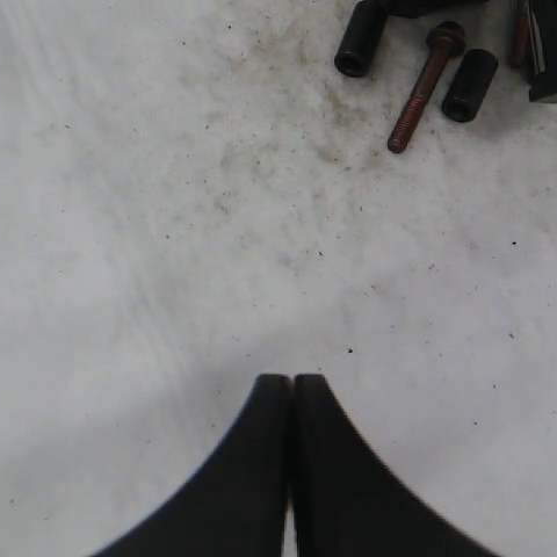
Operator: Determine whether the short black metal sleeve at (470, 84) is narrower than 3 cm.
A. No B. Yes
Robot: B.
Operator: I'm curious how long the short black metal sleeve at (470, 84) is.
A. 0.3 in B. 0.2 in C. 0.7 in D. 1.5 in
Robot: D.
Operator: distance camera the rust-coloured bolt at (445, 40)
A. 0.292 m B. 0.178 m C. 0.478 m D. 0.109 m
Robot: A.
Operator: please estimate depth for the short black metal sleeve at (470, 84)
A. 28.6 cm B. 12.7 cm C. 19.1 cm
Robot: A.
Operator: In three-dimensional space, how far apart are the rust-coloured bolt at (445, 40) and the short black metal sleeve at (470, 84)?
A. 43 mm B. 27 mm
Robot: B.
